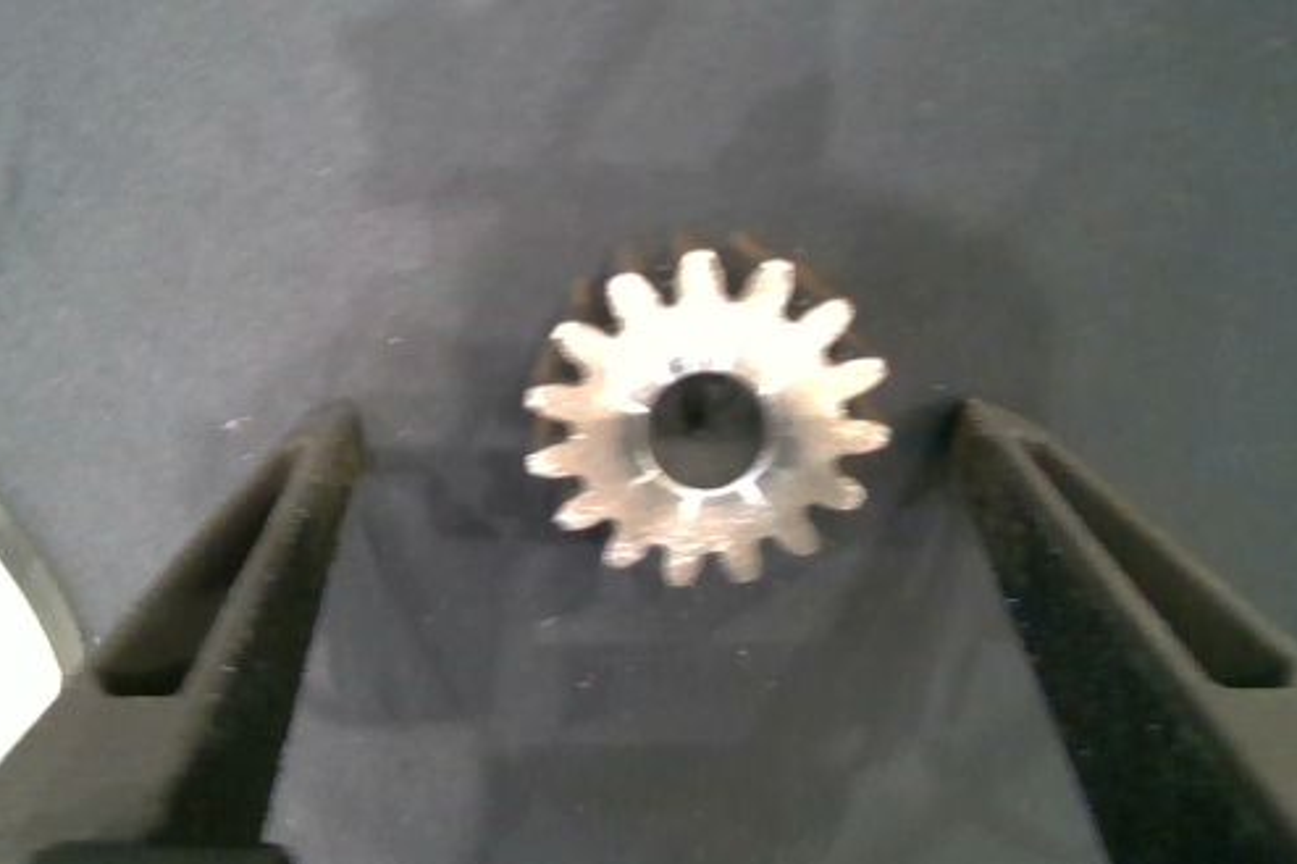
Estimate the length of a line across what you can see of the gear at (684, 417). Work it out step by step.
Actual span ≈ 4.1 cm
Opposite edges: (544, 417), (849, 417)
Apparent span = 849 − 544 = 305 px
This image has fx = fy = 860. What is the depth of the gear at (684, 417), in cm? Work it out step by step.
Distance = focal length × actual span ÷ apparent span = 860 × 4.1 ÷ 305 = 11.6 cm
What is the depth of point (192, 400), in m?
0.13
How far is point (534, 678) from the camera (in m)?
0.15
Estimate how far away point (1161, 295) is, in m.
0.12
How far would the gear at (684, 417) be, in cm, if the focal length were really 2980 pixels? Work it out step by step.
Distance = focal length × actual span ÷ apparent span = 2980 × 4.1 ÷ 305 = 40.1 cm
